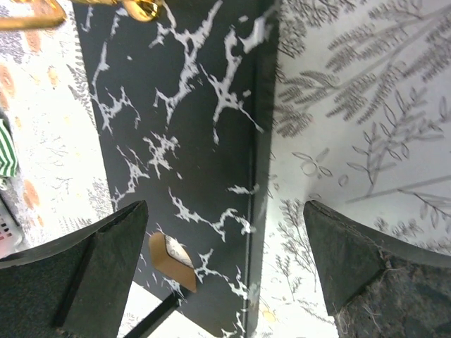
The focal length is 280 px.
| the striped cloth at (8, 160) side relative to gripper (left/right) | Left |
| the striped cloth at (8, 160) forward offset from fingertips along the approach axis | 18.7 centimeters |
